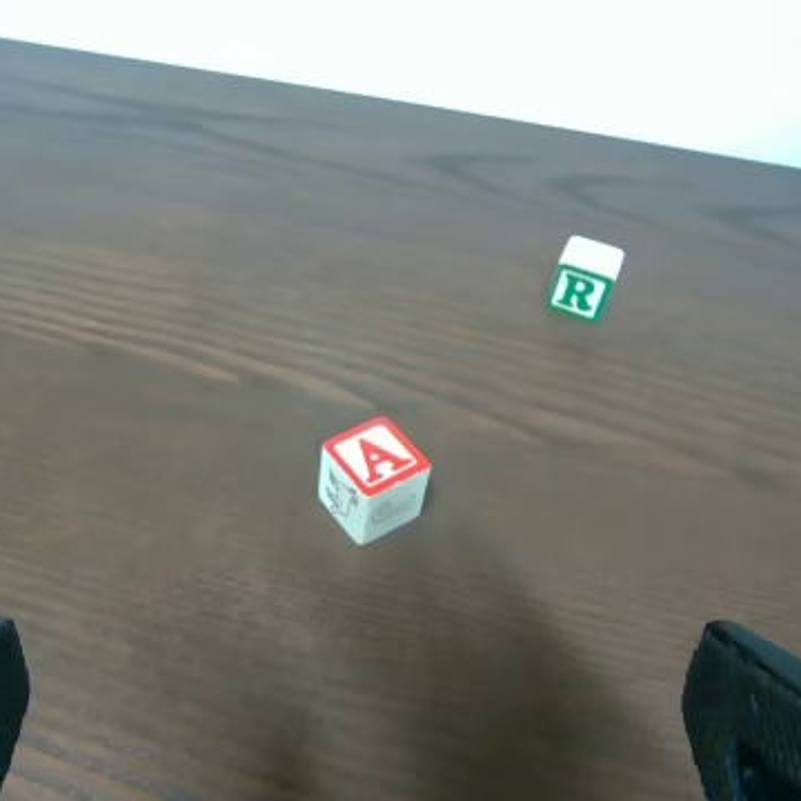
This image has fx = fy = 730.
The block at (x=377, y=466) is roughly 4.1 cm across.
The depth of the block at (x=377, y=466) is 26.2 cm.
